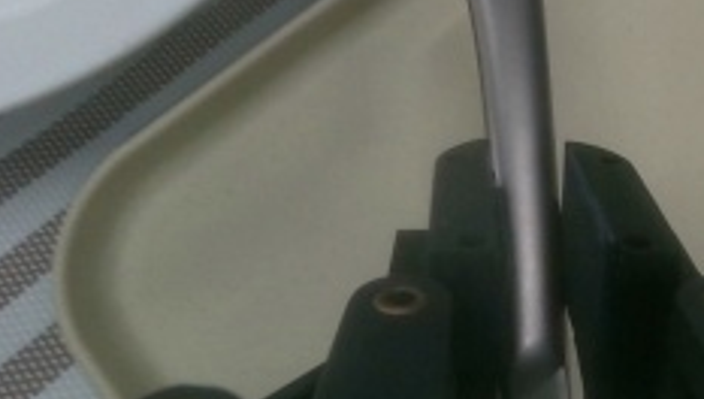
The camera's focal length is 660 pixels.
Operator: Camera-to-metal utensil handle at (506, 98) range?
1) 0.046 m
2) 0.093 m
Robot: 2)
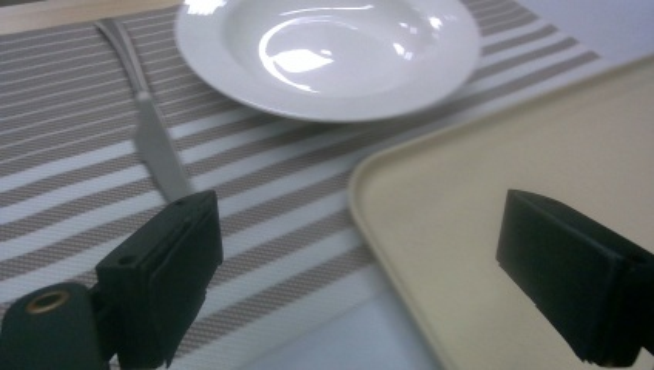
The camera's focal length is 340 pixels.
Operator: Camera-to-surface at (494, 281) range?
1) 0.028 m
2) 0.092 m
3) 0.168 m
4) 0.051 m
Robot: 3)
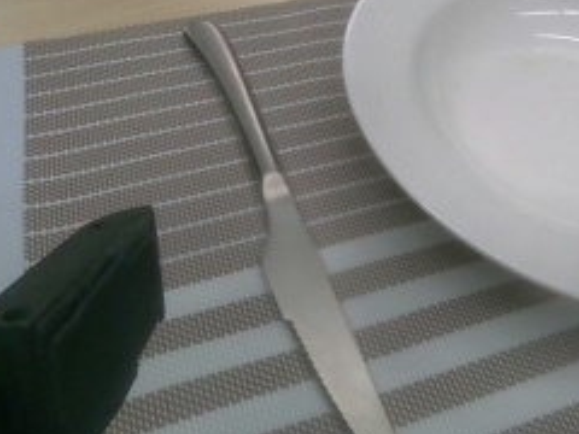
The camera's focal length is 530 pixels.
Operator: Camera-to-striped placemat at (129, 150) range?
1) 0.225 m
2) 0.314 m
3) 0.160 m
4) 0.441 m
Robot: 1)
